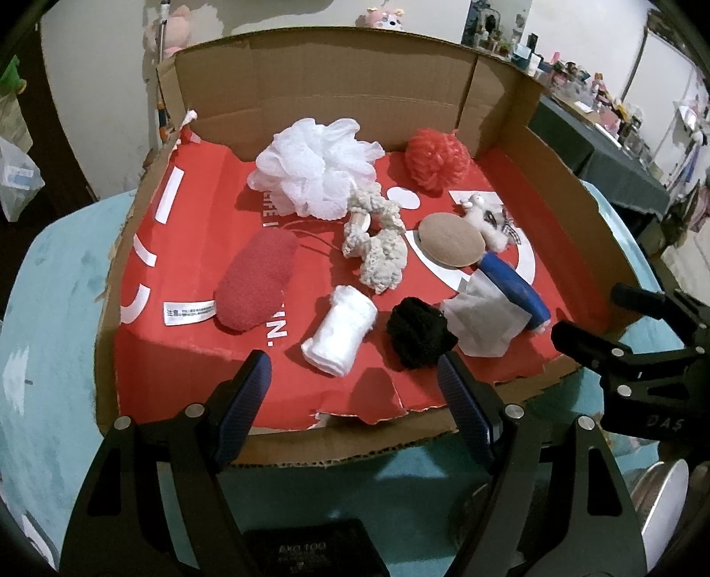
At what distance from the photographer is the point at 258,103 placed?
0.655ft

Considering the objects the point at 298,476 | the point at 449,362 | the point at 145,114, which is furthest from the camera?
the point at 145,114

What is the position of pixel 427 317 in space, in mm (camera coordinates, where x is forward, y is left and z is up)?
(141, -40, -18)

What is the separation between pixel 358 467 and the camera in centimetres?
12.8

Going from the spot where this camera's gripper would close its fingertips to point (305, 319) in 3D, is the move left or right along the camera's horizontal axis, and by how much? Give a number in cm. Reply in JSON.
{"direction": "left", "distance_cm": 2.9}

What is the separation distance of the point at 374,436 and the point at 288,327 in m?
0.09

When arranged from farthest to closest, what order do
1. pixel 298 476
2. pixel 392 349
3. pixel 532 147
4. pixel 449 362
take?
pixel 532 147 > pixel 392 349 > pixel 298 476 > pixel 449 362

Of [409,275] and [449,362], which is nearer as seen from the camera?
[449,362]

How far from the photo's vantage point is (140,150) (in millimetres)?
814

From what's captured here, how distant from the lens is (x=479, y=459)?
64mm

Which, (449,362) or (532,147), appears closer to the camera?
(449,362)

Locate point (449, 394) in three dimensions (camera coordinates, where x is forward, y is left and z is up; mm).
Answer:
(95, -37, -43)

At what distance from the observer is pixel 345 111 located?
0.744 feet

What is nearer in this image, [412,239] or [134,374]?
[134,374]

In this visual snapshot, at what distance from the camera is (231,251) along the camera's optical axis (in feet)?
0.62

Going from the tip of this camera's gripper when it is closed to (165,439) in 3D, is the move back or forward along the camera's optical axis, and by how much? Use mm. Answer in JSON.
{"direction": "back", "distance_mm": 72}

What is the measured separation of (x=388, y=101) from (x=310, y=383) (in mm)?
253

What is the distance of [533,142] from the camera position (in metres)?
0.22

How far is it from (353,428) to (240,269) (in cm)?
10.8

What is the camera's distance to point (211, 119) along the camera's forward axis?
19.7 centimetres

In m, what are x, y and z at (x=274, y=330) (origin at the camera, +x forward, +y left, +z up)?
(0.163, 0.048, -0.029)

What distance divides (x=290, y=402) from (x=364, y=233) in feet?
0.38

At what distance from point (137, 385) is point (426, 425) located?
14.6 cm

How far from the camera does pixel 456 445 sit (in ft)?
0.45

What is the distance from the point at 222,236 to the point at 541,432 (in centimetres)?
21.8

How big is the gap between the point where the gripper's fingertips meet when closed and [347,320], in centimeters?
2.4

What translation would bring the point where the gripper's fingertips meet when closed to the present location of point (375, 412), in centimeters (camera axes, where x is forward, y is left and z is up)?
(0.1, -1.2, -3.2)
